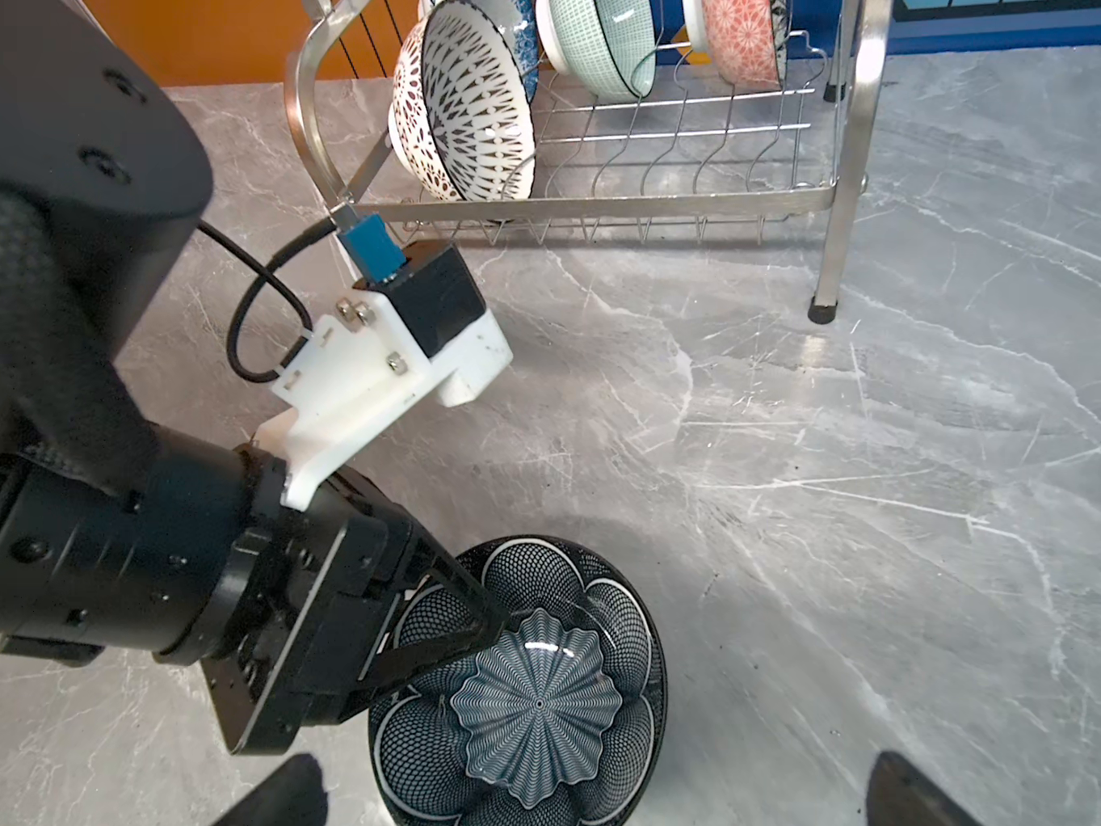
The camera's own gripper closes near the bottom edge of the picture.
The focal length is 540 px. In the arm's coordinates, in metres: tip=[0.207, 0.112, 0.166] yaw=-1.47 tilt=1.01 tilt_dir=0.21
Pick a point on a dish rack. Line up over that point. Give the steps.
Dish rack: pixel (852, 125)
Going straight down, the gripper lands at: (659, 808)
Gap right in the picture ≈ 0.109 m
Gap up in the picture ≈ 0.251 m
Picture right, in the arm's axes = (cos(yaw), sin(yaw)) = (cos(-1.47), sin(-1.47)) = (0.101, -0.995)
Picture up, in the arm's axes = (-sin(yaw), cos(yaw)) = (0.995, 0.101)
Move = gap right · picture right + gap up · picture up = 0.109 · (0.101, -0.995) + 0.251 · (0.995, 0.101) = (0.261, -0.083) m
Target = tip + move = (0.207, 0.112) + (0.261, -0.083) = (0.468, 0.029) m
Distance to move = √(0.261² + (-0.083)²) = 0.274 m
Lined up before the move (within 0.02 m)? 0.274 ≥ 0.02, so no
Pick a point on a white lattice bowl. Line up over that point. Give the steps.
White lattice bowl: pixel (474, 93)
Going straight down, the gripper lands at: (659, 808)
Gap right in the picture ≈ -0.099 m
Gap up in the picture ≈ 0.391 m
Picture right, in the arm's axes = (cos(yaw), sin(yaw)) = (cos(-1.47), sin(-1.47)) = (0.101, -0.995)
Picture up, in the arm's axes = (-sin(yaw), cos(yaw)) = (0.995, 0.101)
Move = gap right · picture right + gap up · picture up = -0.099 · (0.101, -0.995) + 0.391 · (0.995, 0.101) = (0.379, 0.138) m
Target = tip + move = (0.207, 0.112) + (0.379, 0.138) = (0.586, 0.250) m
Distance to move = √(0.379² + 0.138²) = 0.403 m
Lined up before the move (within 0.02 m)? 0.403 ≥ 0.02, so no
